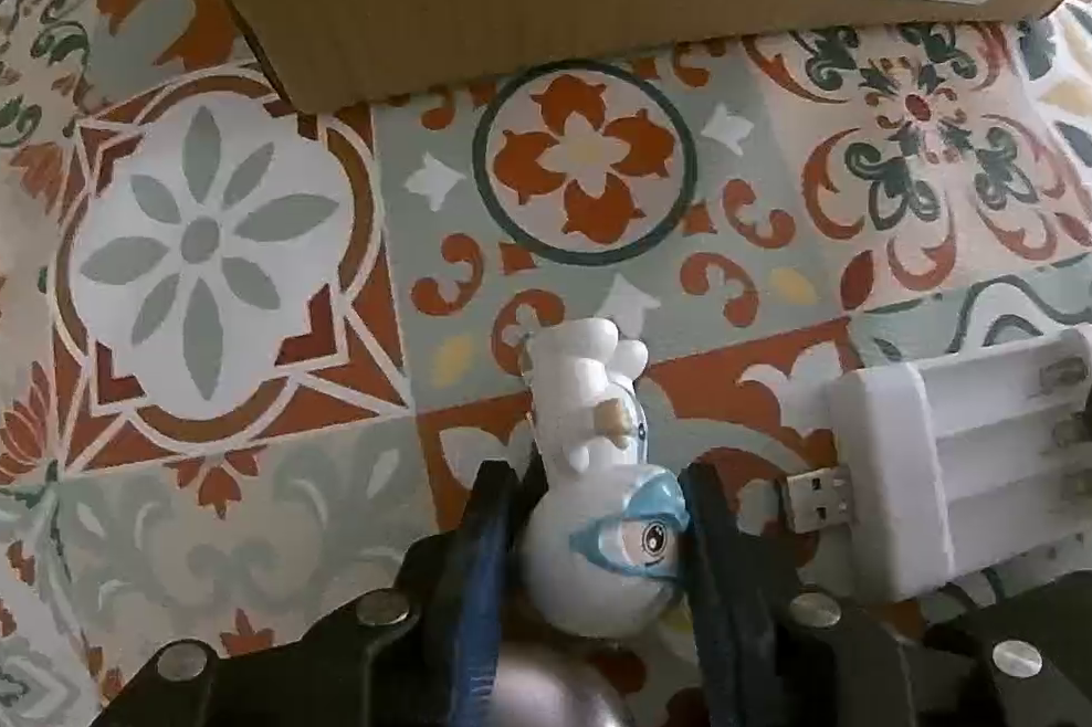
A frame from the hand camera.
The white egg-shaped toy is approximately 2.6 cm in width.
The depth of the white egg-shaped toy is 9.9 cm.
